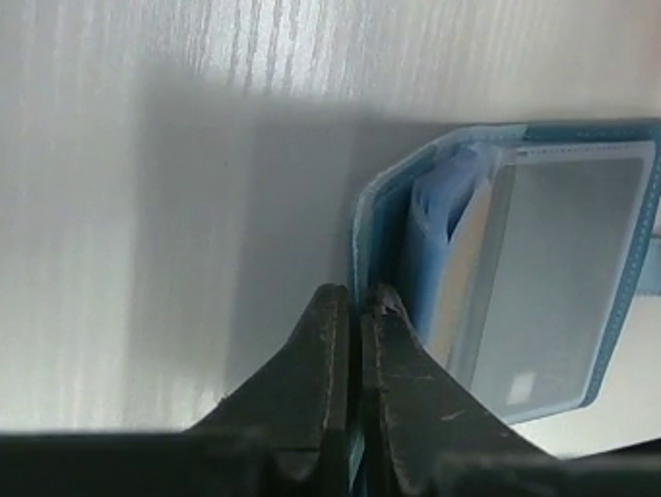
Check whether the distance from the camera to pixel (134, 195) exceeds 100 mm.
yep
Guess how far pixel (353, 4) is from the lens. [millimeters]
approximately 162 mm
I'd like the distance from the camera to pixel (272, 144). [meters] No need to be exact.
approximately 0.17 m
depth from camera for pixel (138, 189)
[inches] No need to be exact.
approximately 6 in
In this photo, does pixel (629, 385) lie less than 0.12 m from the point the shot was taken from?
nope
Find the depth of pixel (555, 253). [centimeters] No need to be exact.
approximately 22 cm
